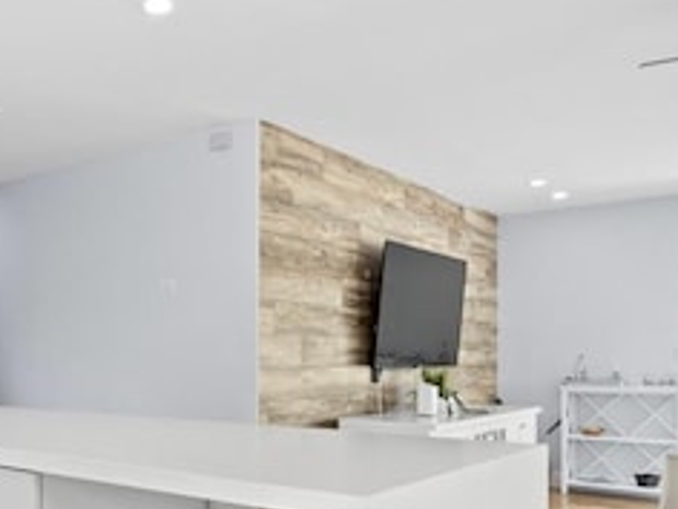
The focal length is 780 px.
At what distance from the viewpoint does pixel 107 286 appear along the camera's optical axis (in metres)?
4.65

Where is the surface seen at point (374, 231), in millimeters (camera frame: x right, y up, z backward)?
(173, 124, -5528)

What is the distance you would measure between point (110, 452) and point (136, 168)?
11.0 feet

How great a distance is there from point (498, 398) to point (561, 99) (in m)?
3.85

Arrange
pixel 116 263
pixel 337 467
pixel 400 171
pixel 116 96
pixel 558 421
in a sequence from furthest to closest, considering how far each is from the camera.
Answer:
pixel 558 421
pixel 400 171
pixel 116 263
pixel 116 96
pixel 337 467

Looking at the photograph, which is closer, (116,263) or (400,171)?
(116,263)

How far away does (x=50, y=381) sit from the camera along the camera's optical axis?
480 centimetres

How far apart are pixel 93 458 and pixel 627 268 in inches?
254

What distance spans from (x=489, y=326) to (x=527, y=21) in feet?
14.9

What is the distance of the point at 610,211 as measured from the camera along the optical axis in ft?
24.4

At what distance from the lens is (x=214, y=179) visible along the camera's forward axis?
4.35m

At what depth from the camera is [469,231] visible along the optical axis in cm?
722

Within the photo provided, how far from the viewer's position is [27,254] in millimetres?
5031

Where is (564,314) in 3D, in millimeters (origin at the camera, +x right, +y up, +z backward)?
(1792, -579, -7455)

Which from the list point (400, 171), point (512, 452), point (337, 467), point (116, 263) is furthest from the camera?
point (400, 171)

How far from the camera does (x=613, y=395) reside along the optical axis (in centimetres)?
712

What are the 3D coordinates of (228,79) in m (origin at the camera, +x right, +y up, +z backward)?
(-0.52, 0.76, -3.62)

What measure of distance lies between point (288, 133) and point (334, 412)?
1691 mm

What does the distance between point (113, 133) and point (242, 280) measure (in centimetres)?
109

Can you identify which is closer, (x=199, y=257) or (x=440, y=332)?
(x=199, y=257)

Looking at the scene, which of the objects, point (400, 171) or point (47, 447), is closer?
point (47, 447)

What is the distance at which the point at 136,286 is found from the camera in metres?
4.54

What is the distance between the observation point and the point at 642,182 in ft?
21.4
